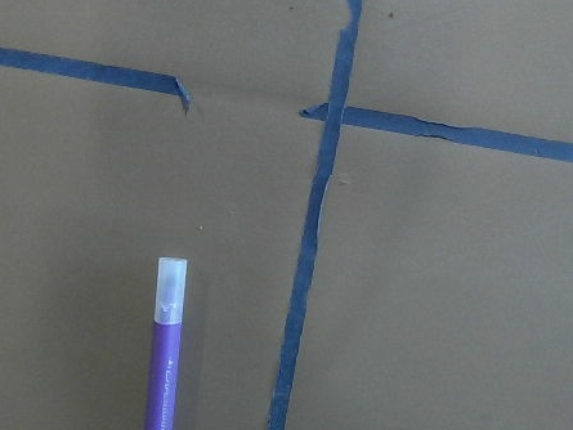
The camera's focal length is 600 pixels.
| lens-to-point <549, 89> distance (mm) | 331 |
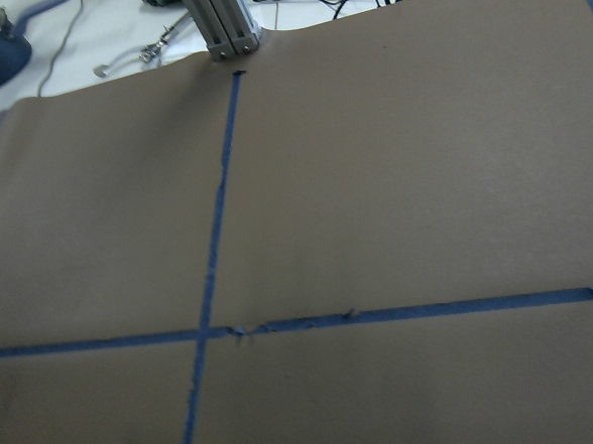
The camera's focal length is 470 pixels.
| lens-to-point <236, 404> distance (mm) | 367 |
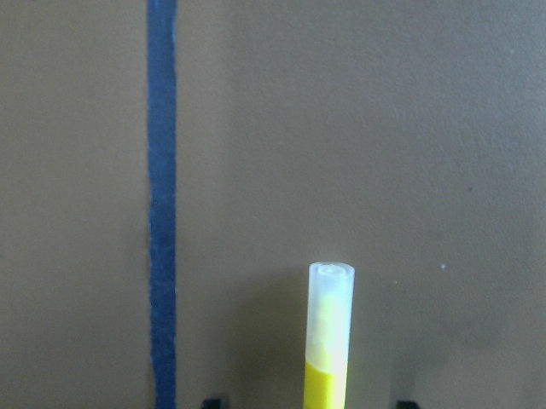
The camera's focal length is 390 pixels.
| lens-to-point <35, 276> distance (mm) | 150 |
